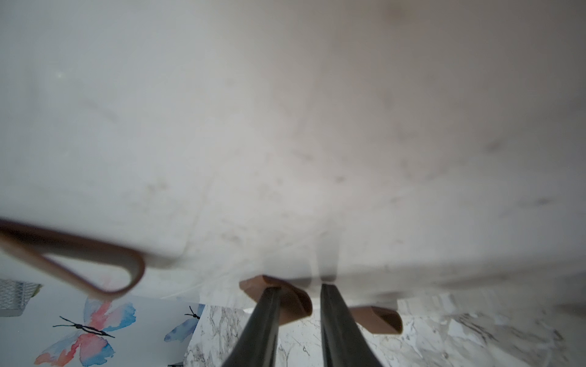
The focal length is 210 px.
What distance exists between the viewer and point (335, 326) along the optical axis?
69 millimetres

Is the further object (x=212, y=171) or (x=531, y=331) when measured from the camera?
(x=531, y=331)

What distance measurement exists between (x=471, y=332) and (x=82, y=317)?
24.93 inches

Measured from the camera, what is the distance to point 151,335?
47.4cm

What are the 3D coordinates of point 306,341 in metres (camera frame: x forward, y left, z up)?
(0.224, -0.013, -0.163)

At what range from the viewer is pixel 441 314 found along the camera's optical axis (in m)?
0.142

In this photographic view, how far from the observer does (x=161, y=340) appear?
1.588 feet

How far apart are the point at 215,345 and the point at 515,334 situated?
0.416m

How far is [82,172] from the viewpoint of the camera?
0.041 meters

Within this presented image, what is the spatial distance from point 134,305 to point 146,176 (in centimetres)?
59.0

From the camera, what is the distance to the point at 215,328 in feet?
1.286

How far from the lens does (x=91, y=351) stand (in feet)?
1.374

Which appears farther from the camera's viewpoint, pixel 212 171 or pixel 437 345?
pixel 437 345

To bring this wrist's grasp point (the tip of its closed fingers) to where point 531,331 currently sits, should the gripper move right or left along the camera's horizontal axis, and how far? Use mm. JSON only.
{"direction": "right", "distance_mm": 132}

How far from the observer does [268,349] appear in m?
0.070

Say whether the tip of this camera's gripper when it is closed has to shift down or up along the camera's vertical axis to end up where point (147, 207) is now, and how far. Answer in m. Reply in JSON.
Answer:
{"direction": "up", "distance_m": 0.045}

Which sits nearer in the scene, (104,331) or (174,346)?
(104,331)

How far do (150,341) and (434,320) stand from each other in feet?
1.957

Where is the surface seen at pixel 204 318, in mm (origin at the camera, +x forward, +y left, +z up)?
(442, 193, -275)

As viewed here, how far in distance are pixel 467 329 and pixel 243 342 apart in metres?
0.153

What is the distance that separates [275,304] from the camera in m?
0.083

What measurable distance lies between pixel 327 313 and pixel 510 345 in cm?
12.5

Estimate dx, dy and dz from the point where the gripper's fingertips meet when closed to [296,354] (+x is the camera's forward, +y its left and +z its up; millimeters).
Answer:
(132, -2, -128)

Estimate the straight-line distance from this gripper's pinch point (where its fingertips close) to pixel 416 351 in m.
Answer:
0.122

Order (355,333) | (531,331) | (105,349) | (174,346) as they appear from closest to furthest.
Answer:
(355,333), (531,331), (105,349), (174,346)

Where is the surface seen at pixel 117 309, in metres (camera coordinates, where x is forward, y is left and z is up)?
(0.442, 0.383, -0.256)

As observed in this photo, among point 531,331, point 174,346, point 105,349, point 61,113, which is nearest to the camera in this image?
point 61,113
